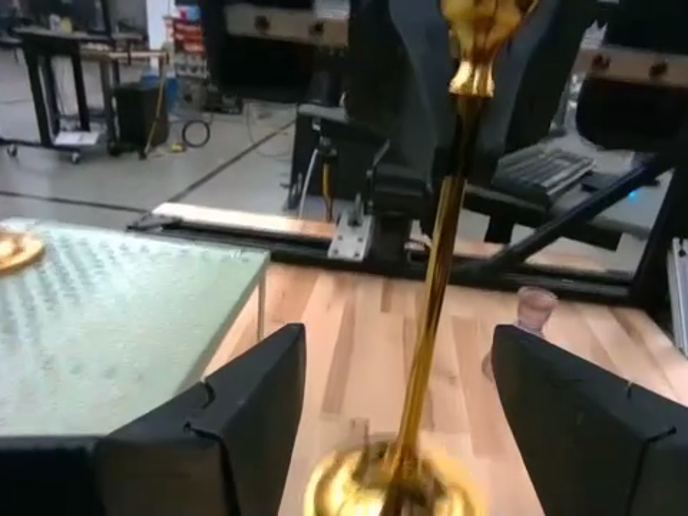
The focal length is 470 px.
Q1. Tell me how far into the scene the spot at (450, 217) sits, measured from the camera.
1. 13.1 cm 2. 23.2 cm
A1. 1.

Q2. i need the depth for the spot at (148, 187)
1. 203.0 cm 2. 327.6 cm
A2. 2.

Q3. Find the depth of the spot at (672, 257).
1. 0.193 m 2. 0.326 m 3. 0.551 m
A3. 3.

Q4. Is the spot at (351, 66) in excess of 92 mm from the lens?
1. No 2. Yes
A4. 2.

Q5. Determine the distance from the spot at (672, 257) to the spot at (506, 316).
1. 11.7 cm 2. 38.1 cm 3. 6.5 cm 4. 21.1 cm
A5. 4.

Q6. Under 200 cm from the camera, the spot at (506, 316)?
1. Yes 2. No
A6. 1.

